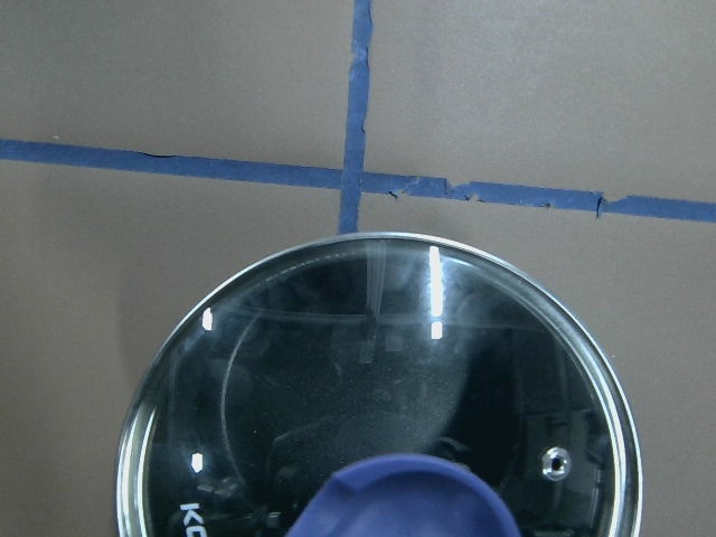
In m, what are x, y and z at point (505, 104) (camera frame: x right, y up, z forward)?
(0.073, 0.083, 0.260)

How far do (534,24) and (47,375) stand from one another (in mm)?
299

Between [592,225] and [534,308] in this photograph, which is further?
[592,225]

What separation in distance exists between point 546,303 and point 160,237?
0.184 m

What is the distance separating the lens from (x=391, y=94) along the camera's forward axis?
25.8 cm

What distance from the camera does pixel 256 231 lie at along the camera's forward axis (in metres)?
0.259

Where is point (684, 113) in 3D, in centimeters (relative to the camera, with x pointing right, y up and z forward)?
(16.5, 8.0, 26.3)

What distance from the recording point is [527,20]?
25.9cm

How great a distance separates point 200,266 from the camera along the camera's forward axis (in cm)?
25.9

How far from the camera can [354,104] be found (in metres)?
0.258

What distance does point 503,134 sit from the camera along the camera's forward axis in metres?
0.261

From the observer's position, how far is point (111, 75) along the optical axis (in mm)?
254

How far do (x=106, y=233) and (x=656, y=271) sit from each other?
10.93 inches

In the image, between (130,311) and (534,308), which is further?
(130,311)

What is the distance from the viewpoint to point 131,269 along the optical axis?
25.8cm

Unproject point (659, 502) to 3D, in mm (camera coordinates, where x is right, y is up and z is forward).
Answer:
(158, -121, 271)

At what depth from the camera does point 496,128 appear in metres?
0.260

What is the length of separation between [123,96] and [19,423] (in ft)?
0.561

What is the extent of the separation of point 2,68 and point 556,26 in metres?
0.274

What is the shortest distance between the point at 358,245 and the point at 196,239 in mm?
89
